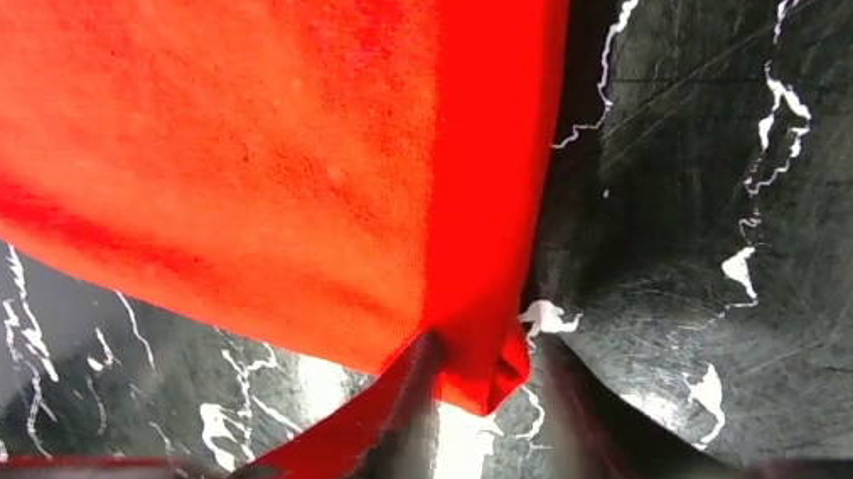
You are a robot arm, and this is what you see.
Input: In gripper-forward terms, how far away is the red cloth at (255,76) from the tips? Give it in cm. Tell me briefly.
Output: Approximately 4.8 centimeters.
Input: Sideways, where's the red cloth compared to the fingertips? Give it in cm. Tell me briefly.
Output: I'd say 5.3 centimeters to the left.
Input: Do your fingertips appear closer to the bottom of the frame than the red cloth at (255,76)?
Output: Yes.
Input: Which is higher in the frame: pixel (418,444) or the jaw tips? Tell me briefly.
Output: The jaw tips are higher in the frame.
